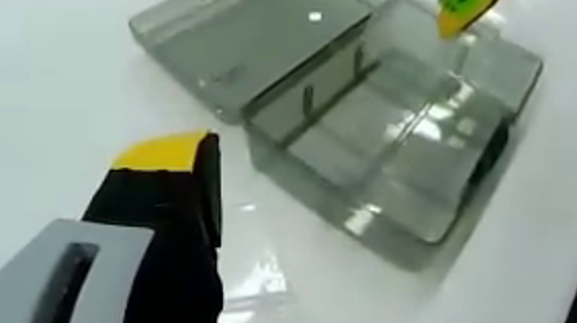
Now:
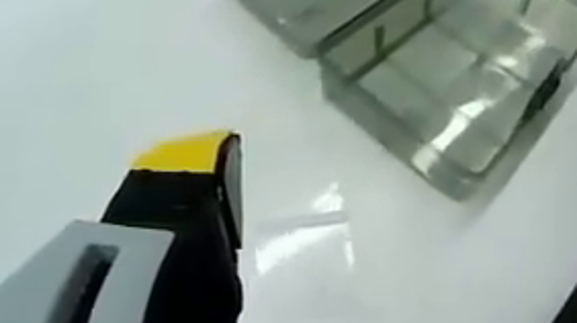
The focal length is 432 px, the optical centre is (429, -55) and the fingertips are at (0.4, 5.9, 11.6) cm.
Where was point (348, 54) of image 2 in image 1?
[276, 118]
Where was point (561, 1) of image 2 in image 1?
[500, 51]
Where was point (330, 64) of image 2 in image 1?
[257, 130]
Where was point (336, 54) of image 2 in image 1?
[263, 119]
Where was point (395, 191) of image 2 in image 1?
[344, 265]
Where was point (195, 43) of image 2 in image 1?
[111, 106]
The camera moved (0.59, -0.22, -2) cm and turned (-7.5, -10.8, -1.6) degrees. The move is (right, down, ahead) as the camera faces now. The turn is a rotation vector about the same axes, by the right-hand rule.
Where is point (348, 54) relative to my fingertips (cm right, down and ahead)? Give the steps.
In image 1: (276, 118)
Lens distortion: too large to triangulate
Depth by eye ≈ 25.8 cm
Right of the camera ≈ -5.0 cm
Down from the camera ≈ 6.7 cm
Offset = (right, down, depth) - fingertips = (-5.0, 6.7, 25.8) - (0.4, 5.9, 11.6) = (-5.4, 0.8, 14.2) cm
Would closing now pinch that exact spot? no
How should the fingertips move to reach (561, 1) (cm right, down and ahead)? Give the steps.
In image 1: (500, 51)
Lens distortion: too large to triangulate
Depth by eye ≈ 29.8 cm
Right of the camera ≈ 9.5 cm
Down from the camera ≈ 4.0 cm
Offset = (right, down, depth) - fingertips = (9.5, 4.0, 29.8) - (0.4, 5.9, 11.6) = (9.1, -1.9, 18.2) cm
Would closing now pinch that exact spot? no
